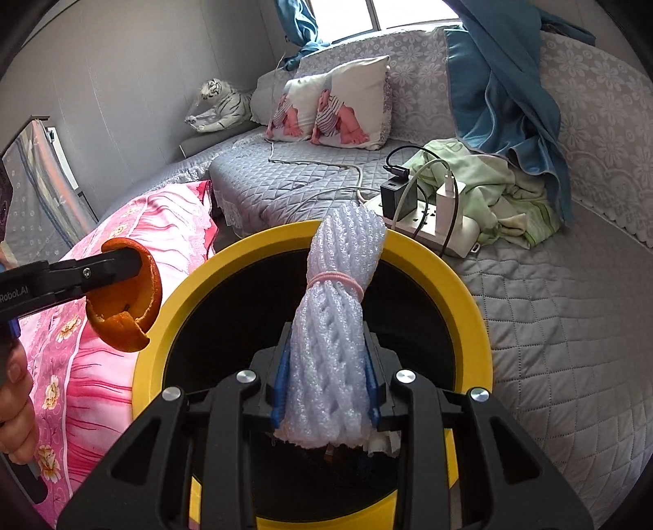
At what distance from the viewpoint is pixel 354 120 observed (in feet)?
2.51

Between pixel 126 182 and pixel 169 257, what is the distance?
2.30 m

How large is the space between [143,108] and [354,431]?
103.51 inches

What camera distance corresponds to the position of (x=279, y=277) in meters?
0.26

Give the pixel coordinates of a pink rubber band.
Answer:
(333, 275)

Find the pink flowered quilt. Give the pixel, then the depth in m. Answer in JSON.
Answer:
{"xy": [171, 216], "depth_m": 0.409}

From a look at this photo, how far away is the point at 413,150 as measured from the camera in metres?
0.72

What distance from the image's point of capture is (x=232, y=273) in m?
0.24

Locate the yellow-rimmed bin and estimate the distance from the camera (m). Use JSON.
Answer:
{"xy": [465, 296], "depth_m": 0.149}

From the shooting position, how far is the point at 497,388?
0.578 feet

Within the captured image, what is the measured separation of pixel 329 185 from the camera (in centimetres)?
56.7

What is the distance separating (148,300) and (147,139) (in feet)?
8.11

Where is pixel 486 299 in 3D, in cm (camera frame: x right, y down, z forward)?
(19.0, 4.0, 25.3)

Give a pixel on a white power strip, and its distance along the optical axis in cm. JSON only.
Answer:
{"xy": [429, 228], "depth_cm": 33.6}

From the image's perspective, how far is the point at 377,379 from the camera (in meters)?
0.08

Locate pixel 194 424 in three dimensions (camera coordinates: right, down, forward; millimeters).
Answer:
(-43, 52, 61)

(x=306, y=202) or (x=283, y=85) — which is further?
(x=283, y=85)

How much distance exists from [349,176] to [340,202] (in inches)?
5.76

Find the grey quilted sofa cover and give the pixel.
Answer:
[551, 326]

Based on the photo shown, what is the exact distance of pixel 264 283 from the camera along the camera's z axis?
262 mm

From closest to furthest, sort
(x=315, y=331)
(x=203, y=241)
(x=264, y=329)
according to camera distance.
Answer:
(x=315, y=331) < (x=264, y=329) < (x=203, y=241)
